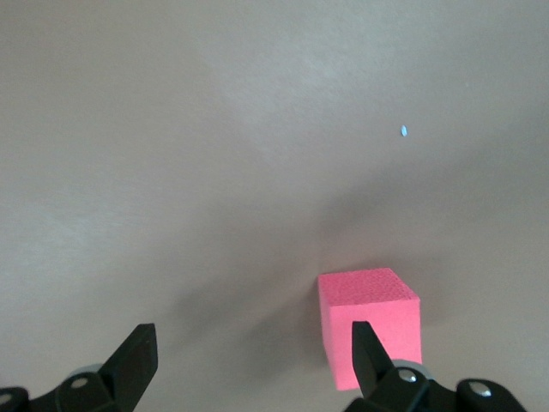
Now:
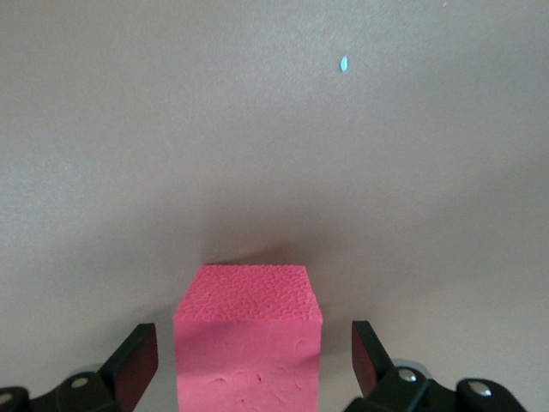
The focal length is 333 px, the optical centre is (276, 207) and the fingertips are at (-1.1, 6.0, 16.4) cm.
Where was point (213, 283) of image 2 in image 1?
[336, 285]
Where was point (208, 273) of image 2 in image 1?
[328, 279]
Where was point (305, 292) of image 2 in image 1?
[400, 284]
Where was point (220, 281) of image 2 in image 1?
[340, 283]
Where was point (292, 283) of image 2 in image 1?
[388, 279]
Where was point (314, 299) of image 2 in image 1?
[407, 287]
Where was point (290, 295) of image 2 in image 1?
[391, 287]
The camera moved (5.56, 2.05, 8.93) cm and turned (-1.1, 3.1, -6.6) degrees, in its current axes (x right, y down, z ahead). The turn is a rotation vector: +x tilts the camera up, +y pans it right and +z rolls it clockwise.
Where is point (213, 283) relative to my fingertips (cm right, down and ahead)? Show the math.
In image 1: (336, 285)
Lens distortion: small
Without the rotation = (336, 285) rotated by (1.1, -3.1, 6.6) degrees = (309, 283)
Disparity in x = 309 - 213 = 96 px
Pixels from centre = 309 - 276 = 33 px
Depth = (focal length · move right - pixels from centre · move ahead) / disparity = (333 · 5.56 - 33 · 8.93) / 96 = (1851.48 - 294.69) / 96 = 1556.79 / 96 = 16.2 cm
Right of the camera = (x - centre x) · depth / focal length = (213 - 276) · 16.2 / 333 = -3.1 cm
Down from the camera = (y - centre y) · depth / focal length = (283 - 207) · 16.2 / 333 = 3.7 cm
From the fingertips = (right, down, depth) - fingertips = (-3.1, 3.7, 16.2) - (-1.1, 6.0, 16.4) = (-2.0, -2.3, -0.2) cm
Between the fingers? no
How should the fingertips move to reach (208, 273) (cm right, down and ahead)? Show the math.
In image 1: (328, 279)
Lens distortion: small
Without the rotation = (328, 279) rotated by (1.1, -3.1, 6.6) degrees = (301, 276)
Disparity in x = 301 - 208 = 93 px
Pixels from centre = 301 - 276 = 25 px
Depth = (focal length · move right - pixels from centre · move ahead) / disparity = (333 · 5.56 - 25 · 8.93) / 93 = (1851.48 - 223.25) / 93 = 1628.23 / 93 = 17.5 cm
Right of the camera = (x - centre x) · depth / focal length = (208 - 276) · 17.5 / 333 = -3.6 cm
Down from the camera = (y - centre y) · depth / focal length = (273 - 207) · 17.5 / 333 = 3.5 cm
From the fingertips = (right, down, depth) - fingertips = (-3.6, 3.5, 17.5) - (-1.1, 6.0, 16.4) = (-2.5, -2.5, 1.1) cm
Between the fingers? no
